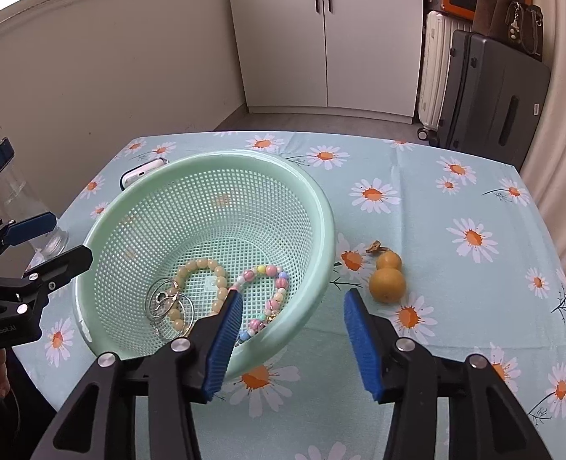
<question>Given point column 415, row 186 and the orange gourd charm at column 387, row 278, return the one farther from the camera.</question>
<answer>Point column 415, row 186.</answer>
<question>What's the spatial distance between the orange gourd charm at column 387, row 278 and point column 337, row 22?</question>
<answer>About 1.341 meters.</answer>
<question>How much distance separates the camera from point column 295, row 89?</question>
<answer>About 1.331 meters.</answer>
